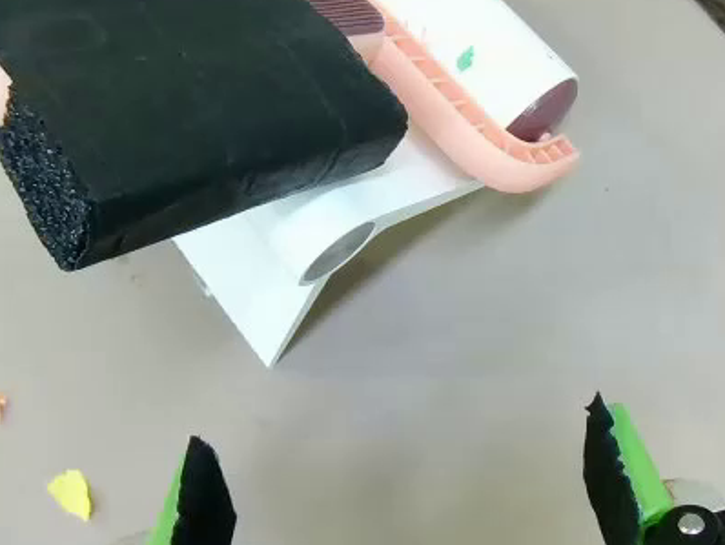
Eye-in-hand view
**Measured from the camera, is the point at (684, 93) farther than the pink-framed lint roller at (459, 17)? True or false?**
True.

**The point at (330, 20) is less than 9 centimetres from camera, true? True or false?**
False.

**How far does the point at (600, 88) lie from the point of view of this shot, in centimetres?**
23.3 centimetres.

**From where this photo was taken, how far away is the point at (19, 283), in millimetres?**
266 millimetres.

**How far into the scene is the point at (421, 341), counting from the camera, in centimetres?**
23.5 centimetres.

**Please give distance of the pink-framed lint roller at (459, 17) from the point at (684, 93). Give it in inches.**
4.1 inches.

